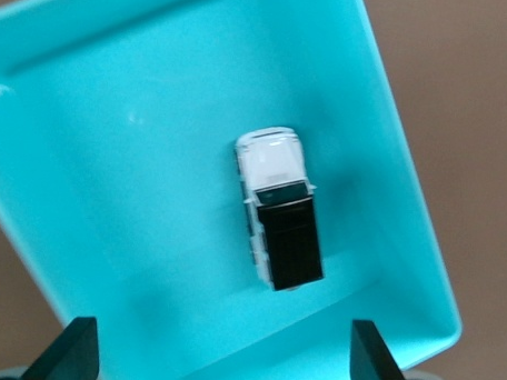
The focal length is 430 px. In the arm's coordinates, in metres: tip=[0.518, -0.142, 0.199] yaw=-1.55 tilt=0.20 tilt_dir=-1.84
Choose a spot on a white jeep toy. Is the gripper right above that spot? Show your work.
White jeep toy: pixel (279, 220)
Going straight down, the gripper lands at: (195, 203)
Gap right in the picture ≈ 0.062 m
Gap up in the picture ≈ -0.007 m
Picture right, in the arm's axes = (cos(yaw), sin(yaw)) = (cos(-1.55), sin(-1.55)) = (0.021, -1.000)
Picture up, in the arm's axes = (-sin(yaw), cos(yaw)) = (1.000, 0.021)
Move = gap right * picture right + gap up * picture up = 0.062 * (0.021, -1.000) + (-0.007) * (1.000, 0.021) = (-0.006, -0.062) m
Target = tip + move = (0.518, -0.142) + (-0.006, -0.062) = (0.512, -0.204) m
Length of the move = sqrt((-0.006)^2 + (-0.062)^2) = 0.062 m
Lined up (within 0.02 m)? 0.062 >= 0.02, so no
